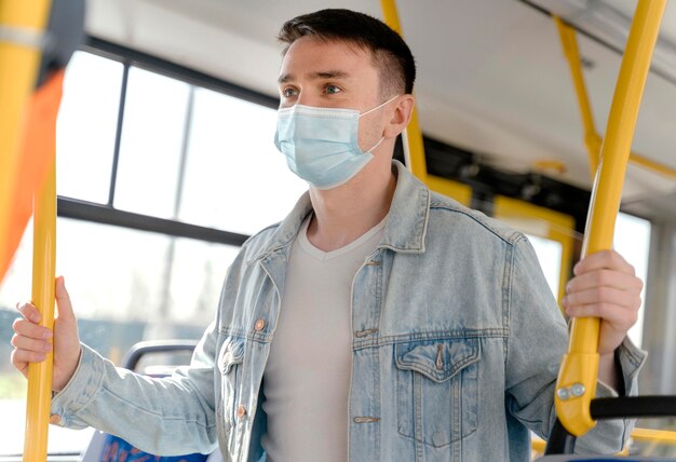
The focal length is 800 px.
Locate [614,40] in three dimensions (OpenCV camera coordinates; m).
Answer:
(1.18, -0.81, 3.42)

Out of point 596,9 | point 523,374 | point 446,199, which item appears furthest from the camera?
point 596,9

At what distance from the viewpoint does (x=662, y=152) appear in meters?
4.85

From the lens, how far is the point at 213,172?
401 centimetres

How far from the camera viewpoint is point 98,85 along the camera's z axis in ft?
11.5

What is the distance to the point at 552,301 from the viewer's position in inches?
57.4

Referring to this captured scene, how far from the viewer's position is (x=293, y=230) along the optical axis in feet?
5.88

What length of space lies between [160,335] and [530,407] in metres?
2.64

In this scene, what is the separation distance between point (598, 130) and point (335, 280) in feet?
11.3

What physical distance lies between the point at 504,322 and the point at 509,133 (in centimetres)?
348

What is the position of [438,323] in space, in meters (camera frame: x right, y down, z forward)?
(0.19, 0.17, 1.51)

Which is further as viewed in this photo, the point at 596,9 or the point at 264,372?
the point at 596,9

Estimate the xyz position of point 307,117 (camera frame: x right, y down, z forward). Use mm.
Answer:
(-65, -242, 1704)

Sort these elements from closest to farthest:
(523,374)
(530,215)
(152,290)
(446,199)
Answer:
(523,374), (446,199), (152,290), (530,215)

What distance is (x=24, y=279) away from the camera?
10.2 feet

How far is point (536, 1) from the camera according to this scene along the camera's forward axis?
3.16m

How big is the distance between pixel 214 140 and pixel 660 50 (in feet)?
6.91

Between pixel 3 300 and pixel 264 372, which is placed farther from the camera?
pixel 3 300

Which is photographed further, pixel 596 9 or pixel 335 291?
pixel 596 9

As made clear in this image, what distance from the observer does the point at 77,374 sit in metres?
1.55

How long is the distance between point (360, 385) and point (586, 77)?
116 inches

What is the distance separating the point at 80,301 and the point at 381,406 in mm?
2344

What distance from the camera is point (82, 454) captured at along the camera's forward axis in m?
2.17
